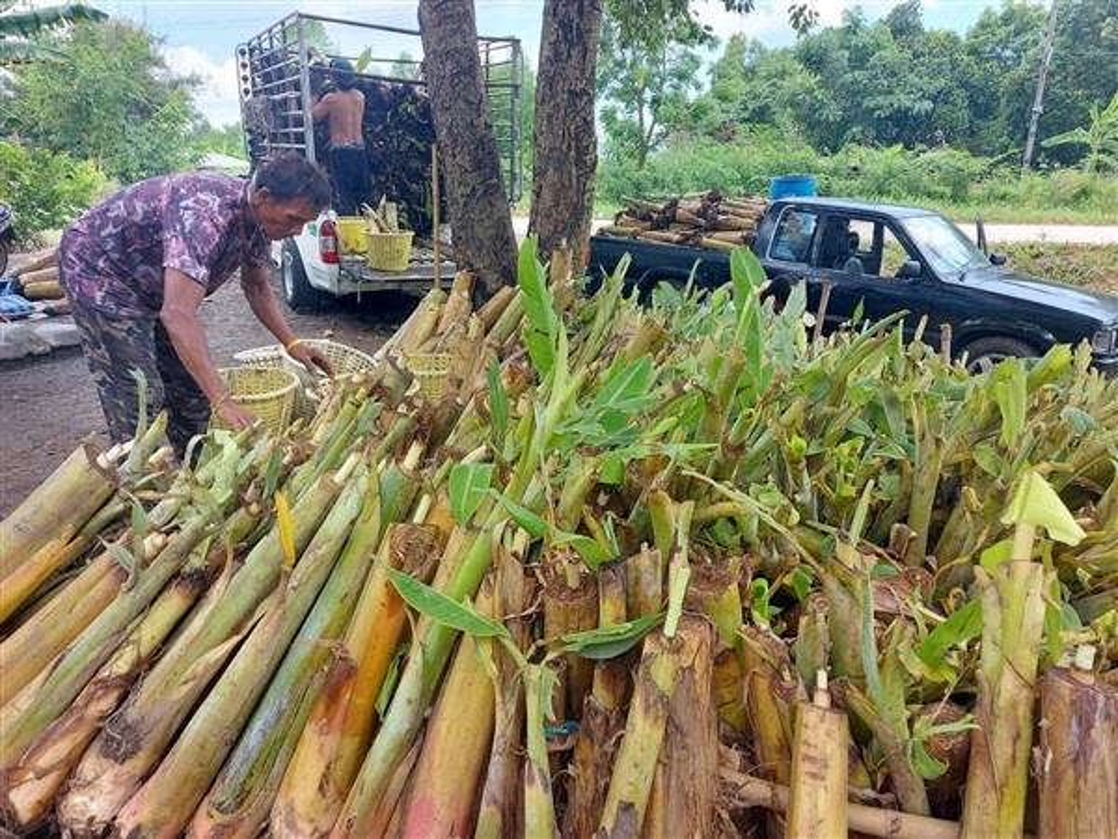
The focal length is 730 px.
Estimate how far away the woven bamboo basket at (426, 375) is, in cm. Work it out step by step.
Edges: (433, 352), (433, 405)
Physical span ≈ 23.1 cm
Apparent span = 405 − 352 = 53 px
Distance = focal length × physical span ÷ apparent span = 730 × 23.1 ÷ 53 = 318.2 cm
